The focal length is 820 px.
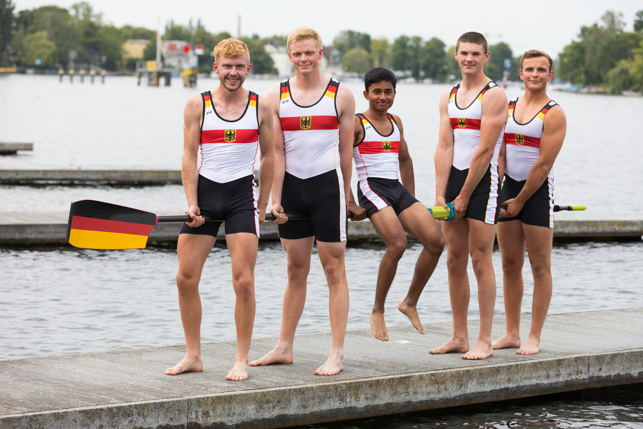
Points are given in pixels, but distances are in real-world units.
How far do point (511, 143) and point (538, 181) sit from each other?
39 cm

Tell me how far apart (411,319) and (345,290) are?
0.88 m

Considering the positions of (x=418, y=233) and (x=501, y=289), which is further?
(x=501, y=289)

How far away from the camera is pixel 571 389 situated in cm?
659

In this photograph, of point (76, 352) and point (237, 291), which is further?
point (76, 352)

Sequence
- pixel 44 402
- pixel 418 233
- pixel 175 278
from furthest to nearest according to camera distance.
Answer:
1. pixel 175 278
2. pixel 418 233
3. pixel 44 402

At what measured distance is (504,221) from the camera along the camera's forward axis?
21.7 feet

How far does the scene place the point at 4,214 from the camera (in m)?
14.4

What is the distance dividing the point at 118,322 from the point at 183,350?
3.51 metres

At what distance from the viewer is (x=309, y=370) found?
594cm

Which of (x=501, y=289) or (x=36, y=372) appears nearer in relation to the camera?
(x=36, y=372)

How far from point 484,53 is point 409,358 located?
240 cm

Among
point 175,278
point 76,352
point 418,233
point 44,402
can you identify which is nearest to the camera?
point 44,402

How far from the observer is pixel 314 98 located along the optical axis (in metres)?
5.69

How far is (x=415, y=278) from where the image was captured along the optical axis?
6504mm

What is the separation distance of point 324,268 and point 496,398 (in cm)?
170

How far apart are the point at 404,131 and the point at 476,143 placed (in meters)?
53.2

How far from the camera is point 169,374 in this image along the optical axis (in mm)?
5707

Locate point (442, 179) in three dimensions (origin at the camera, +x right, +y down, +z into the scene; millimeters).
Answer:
(941, -274, 6367)

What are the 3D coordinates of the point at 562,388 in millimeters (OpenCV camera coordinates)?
(1918, 1384, 6539)

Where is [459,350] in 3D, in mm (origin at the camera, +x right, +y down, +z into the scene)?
(1101, 1082, 6547)

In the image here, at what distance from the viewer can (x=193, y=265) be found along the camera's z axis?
5555mm

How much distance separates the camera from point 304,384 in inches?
220
